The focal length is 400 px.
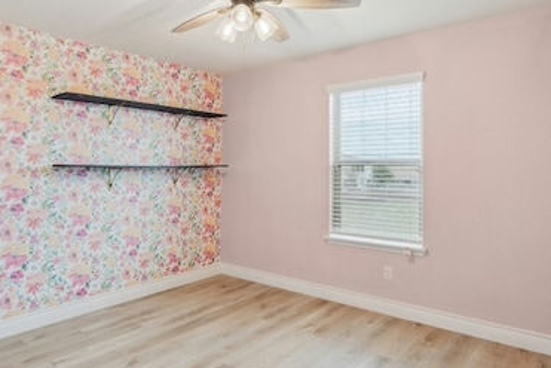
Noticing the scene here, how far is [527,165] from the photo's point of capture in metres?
2.96

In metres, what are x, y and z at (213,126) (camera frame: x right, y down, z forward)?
(-0.78, -0.72, 4.81)

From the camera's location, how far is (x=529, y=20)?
288 cm

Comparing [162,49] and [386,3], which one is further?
[162,49]

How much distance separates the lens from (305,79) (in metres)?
4.13

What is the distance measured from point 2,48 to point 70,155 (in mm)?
1009

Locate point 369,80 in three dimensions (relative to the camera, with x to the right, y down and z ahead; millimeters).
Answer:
(863, -972, 3660)

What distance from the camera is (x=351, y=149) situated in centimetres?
392

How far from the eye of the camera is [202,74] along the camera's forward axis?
4646mm

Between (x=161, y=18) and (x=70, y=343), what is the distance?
257cm

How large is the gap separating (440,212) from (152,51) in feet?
10.0

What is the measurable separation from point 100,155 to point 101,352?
1761 mm

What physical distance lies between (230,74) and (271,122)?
895mm

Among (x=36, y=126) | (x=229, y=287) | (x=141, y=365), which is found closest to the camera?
(x=141, y=365)

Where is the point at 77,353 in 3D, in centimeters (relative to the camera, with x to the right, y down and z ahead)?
(-142, 121, 285)

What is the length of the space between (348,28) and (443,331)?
2.59m

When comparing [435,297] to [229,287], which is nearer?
[435,297]

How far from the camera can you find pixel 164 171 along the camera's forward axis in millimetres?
4284

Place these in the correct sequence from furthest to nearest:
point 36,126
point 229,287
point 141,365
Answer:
point 229,287 → point 36,126 → point 141,365

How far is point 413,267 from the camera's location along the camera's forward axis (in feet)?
11.6

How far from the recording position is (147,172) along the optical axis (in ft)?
13.6

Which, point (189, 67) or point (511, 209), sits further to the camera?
point (189, 67)

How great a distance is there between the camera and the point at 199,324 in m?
3.39
